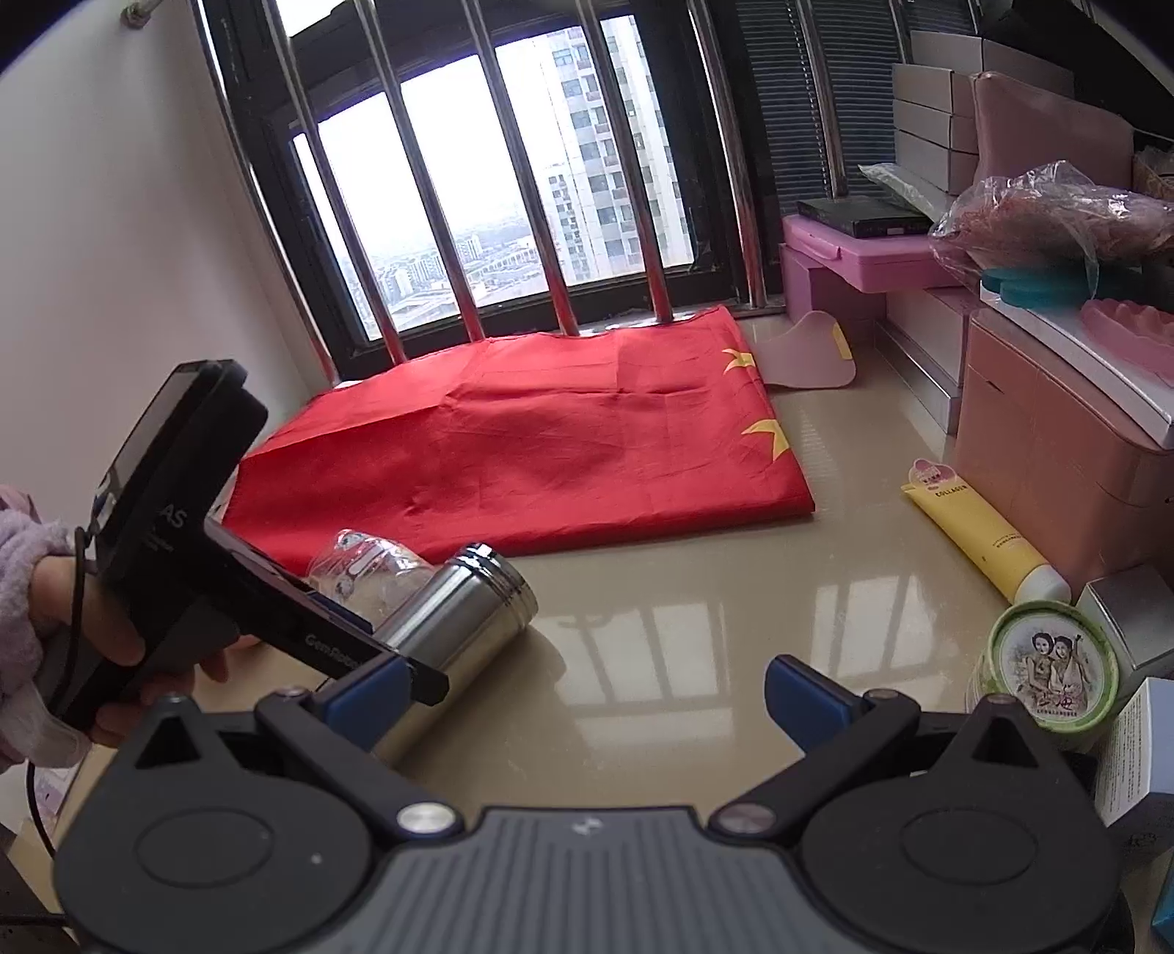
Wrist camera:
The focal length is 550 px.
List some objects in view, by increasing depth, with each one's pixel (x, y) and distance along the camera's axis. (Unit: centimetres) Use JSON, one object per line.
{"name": "yellow cream tube", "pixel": [1021, 573], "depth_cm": 23.6}
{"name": "silver metal thermos", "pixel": [475, 602], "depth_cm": 29.2}
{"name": "clear plastic bag", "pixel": [370, 576], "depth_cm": 32.3}
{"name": "white cardboard box", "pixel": [957, 132], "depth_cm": 33.6}
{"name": "white cardboard box", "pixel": [953, 172], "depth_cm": 37.1}
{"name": "pink plastic storage box", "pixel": [878, 265], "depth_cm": 38.5}
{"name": "white cardboard box", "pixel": [937, 320], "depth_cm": 38.8}
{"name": "clear plastic bag", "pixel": [922, 196], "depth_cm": 40.0}
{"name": "silver box", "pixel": [931, 385], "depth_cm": 40.8}
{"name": "red cloth", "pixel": [530, 443], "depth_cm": 49.5}
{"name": "pink plastic storage box", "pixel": [809, 285], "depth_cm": 50.7}

